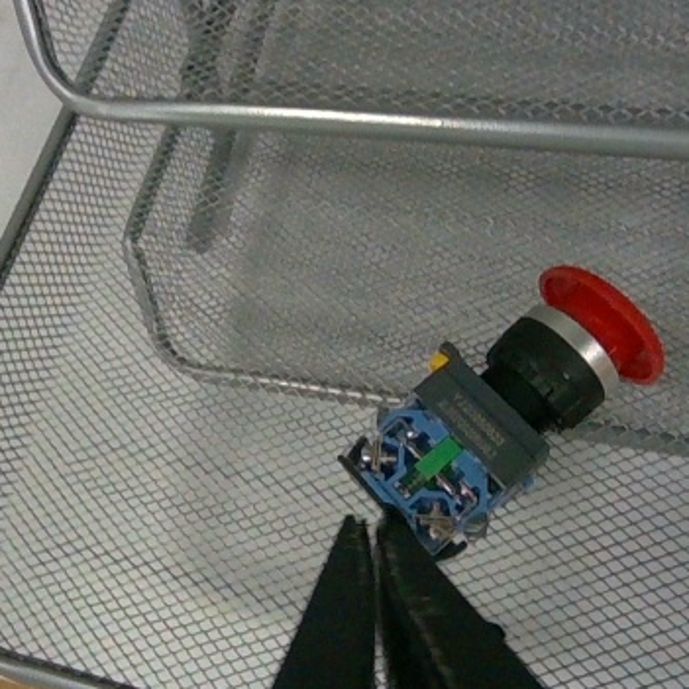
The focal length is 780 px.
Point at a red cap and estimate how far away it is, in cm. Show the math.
Position in the image: (572, 291)
Edge pixels: (553, 268), (660, 372)
Apparent size = sqrt((660 - 553)**2 + (372 - 268)**2) = 149 px
Real size ~ 3.6 cm
Depth = focal length * real size / apparent size = 780 * 3.6 / 149 = 18.8 cm
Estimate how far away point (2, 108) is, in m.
0.436
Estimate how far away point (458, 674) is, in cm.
7.1
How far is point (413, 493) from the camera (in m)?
0.183
